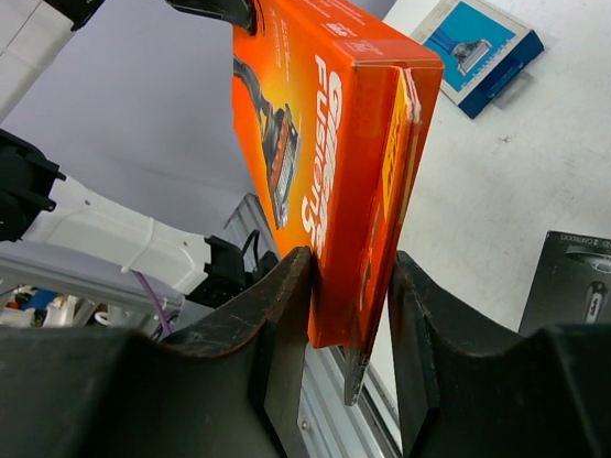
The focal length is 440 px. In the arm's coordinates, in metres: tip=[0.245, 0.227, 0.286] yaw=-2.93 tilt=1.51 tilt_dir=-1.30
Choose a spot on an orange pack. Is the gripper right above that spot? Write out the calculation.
Orange pack: at (336, 91)
Spot straight below the gripper: (341, 249)
Error right in the picture ≈ 0.043 m
Error up in the picture ≈ 0.009 m
Picture right, in the arm's axes = (cos(yaw), sin(yaw)) = (cos(-2.93), sin(-2.93)) = (-0.978, -0.210)
Picture up, in the arm's axes = (-sin(yaw), cos(yaw)) = (0.210, -0.978)
Move = error right * picture right + error up * picture up = 0.043 * (-0.978, -0.210) + 0.009 * (0.210, -0.978) = (-0.040, -0.018) m
Target = tip + move = (0.245, 0.227) + (-0.040, -0.018) = (0.205, 0.209) m
Distance to move = sqrt((-0.040)^2 + (-0.018)^2) = 0.044 m
Lined up (within 0.02 m)? 0.044 >= 0.02, so no
